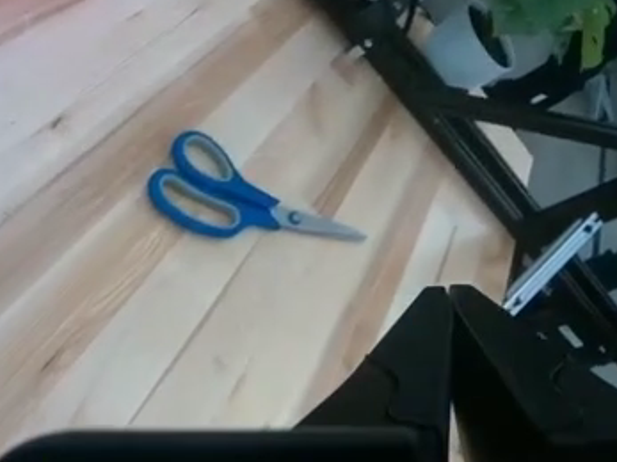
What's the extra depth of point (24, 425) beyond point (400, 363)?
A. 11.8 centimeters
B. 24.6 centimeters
B
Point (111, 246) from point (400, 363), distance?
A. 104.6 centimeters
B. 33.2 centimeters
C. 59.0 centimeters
B
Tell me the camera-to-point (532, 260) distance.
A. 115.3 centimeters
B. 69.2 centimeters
B
